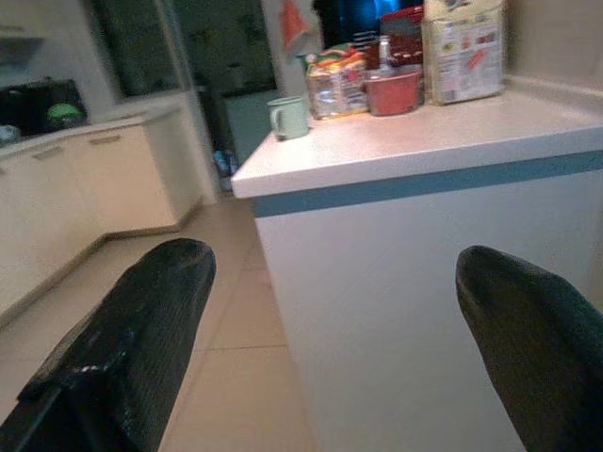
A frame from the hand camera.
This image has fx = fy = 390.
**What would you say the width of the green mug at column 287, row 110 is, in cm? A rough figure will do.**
7 centimetres

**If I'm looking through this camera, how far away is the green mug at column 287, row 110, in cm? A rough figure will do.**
75 centimetres

